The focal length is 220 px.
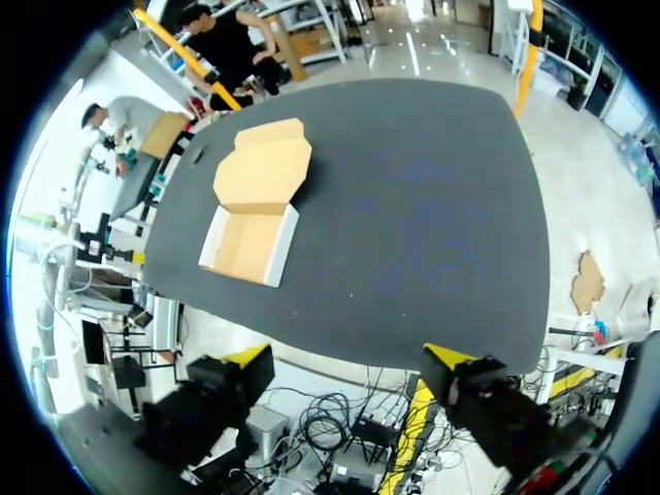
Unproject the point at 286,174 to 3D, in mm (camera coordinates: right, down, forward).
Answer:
(-105, -160, 353)

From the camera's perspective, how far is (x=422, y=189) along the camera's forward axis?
33.8 cm

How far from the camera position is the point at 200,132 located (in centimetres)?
66.1

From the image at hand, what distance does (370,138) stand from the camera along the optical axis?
391mm

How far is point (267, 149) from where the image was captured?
0.375 m

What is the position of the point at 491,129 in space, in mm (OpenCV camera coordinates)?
(324, -299, 324)

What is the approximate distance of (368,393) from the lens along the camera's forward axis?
884 mm

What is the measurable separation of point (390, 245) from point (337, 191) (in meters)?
0.143

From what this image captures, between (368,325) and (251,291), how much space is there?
23.1 cm

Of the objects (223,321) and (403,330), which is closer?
(403,330)

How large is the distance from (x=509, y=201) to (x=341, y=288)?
337 millimetres

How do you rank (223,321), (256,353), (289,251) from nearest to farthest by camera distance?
(256,353), (289,251), (223,321)

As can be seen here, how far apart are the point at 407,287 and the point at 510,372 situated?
23.3 centimetres

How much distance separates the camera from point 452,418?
2.95 inches

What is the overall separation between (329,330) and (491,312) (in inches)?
10.09

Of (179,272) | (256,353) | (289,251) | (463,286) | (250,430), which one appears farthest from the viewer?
(250,430)

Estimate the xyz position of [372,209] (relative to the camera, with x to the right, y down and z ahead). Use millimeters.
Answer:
(47, -92, 354)

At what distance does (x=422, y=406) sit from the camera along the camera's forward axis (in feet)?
2.749

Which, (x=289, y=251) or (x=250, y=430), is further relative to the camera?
(x=250, y=430)

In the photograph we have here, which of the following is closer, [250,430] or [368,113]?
[368,113]

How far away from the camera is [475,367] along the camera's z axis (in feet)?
0.255

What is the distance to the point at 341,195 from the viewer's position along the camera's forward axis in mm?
376

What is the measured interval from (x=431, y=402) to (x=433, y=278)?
90.2 centimetres
